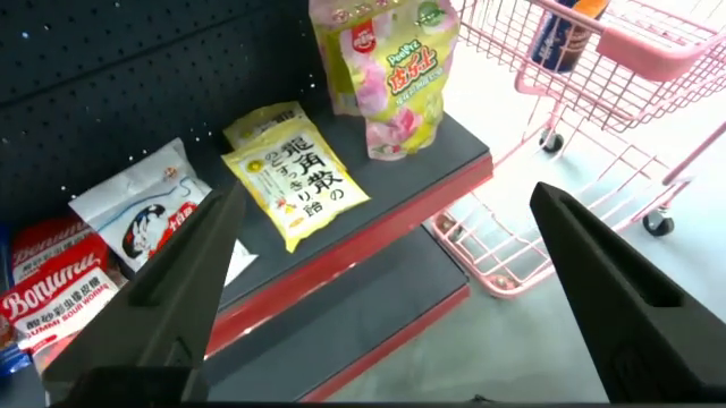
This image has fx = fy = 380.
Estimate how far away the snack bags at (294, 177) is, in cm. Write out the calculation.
True size ~ 13.1 cm
Edge pixels: (258, 203), (332, 152)
Size in pixels = sqrt((332 - 258)**2 + (203 - 152)**2) = 90 px
Depth = focal length * true size / size in pixels = 380 * 13.1 / 90 = 55.3 cm
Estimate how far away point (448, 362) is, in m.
0.90
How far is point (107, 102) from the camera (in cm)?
49.7
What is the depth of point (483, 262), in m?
1.00
